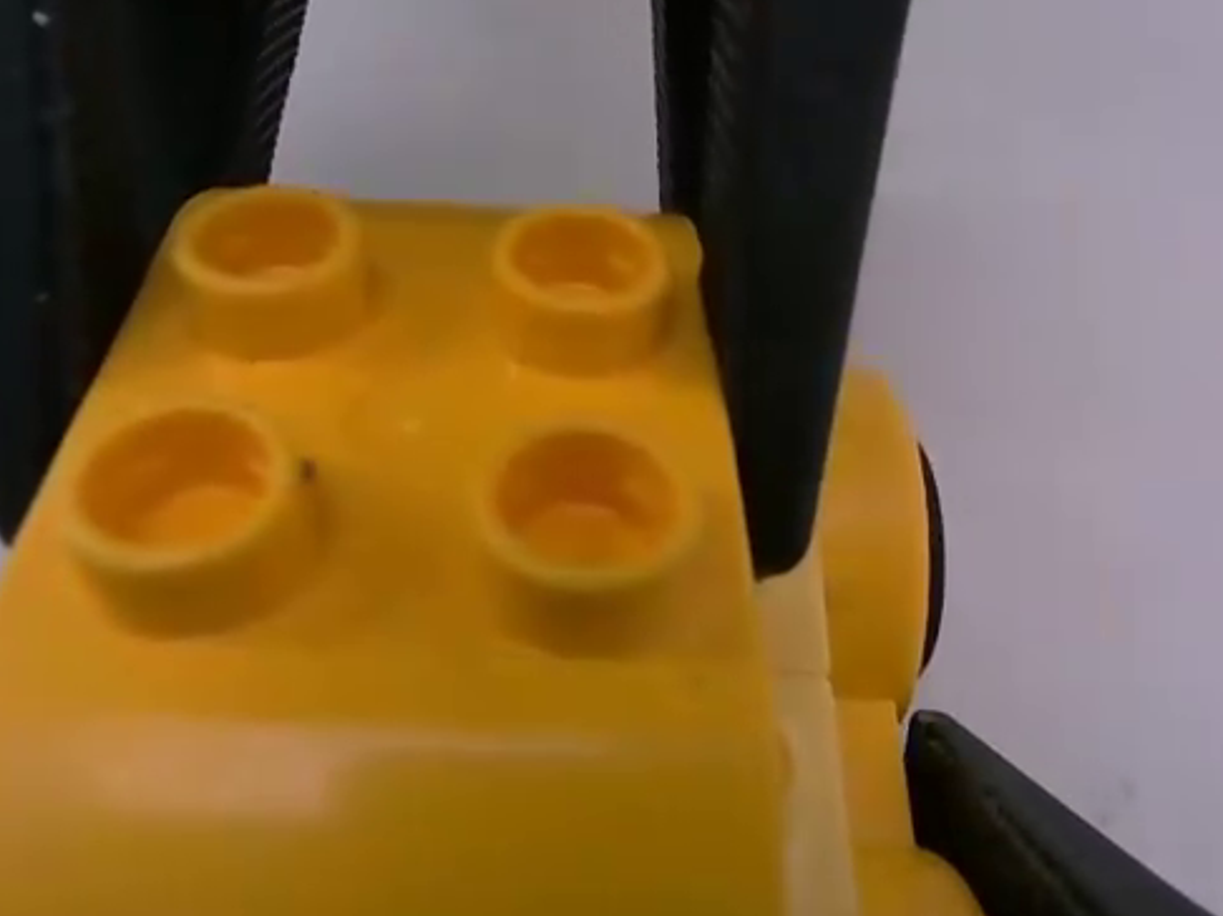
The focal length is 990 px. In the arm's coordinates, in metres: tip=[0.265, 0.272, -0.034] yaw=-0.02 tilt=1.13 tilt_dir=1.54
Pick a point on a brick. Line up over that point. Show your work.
Brick: pixel (401, 476)
Where the gripper would land: (586, 773)
Error right in the picture ≈ -0.009 m
Error up in the picture ≈ -0.006 m, ignoring height (the point only appears above the landing spot because of the viewpoint)
Picture right, in the arm's axes = (cos(yaw), sin(yaw)) = (cos(-0.02), sin(-0.02)) = (1.000, -0.020)
Picture up, in the arm's axes = (-sin(yaw), cos(yaw)) = (0.020, 1.000)
Move = error right * picture right + error up * picture up = -0.009 * (1.000, -0.020) + (-0.006) * (0.020, 1.000) = (-0.009, -0.006) m
Target = tip + move = (0.265, 0.272) + (-0.009, -0.006) = (0.256, 0.266) m
Length of the move = sqrt((-0.009)^2 + (-0.006)^2) = 0.011 m
Lined up to begin with (within 0.02 m)? 0.011 < 0.02, so yes
